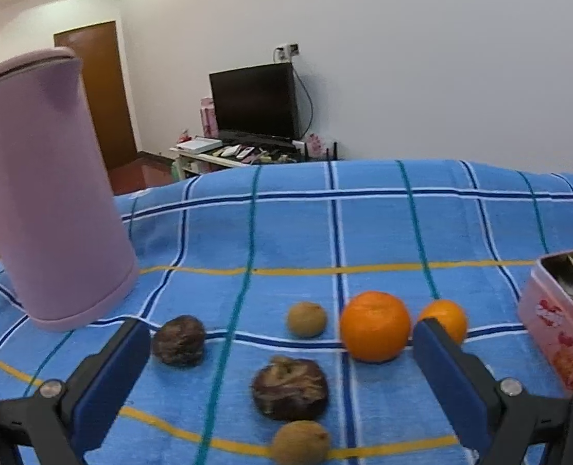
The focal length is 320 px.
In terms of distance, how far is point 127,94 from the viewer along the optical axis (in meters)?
3.643

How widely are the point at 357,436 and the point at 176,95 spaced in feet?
10.438

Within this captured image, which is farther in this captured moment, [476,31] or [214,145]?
[214,145]

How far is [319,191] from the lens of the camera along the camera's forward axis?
0.310 metres

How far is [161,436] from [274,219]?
215 millimetres

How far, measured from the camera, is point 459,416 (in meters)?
0.069

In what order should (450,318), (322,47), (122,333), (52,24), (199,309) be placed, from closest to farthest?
(122,333) → (450,318) → (199,309) → (322,47) → (52,24)

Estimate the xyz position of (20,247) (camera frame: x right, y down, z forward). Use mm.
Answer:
(-213, 12, 186)

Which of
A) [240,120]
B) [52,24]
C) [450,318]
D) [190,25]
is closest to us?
[450,318]

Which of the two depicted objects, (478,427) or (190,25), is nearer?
(478,427)

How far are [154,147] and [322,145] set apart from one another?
2799 millimetres

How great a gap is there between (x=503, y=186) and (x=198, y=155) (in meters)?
1.998

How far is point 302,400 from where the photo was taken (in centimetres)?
14.0

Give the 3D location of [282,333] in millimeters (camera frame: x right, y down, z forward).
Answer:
(-3, 71, 213)

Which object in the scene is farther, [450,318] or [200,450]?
[450,318]

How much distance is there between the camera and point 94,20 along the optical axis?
288.7 centimetres

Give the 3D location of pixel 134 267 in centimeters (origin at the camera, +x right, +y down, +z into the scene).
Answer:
(-15.0, 3.5, 28.5)

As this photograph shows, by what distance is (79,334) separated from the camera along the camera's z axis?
21.8cm

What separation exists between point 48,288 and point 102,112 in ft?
14.112

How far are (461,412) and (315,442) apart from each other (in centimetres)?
8.4

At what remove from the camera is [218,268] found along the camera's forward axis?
28.4cm

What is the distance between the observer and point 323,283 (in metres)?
0.257

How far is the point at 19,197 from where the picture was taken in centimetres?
17.3
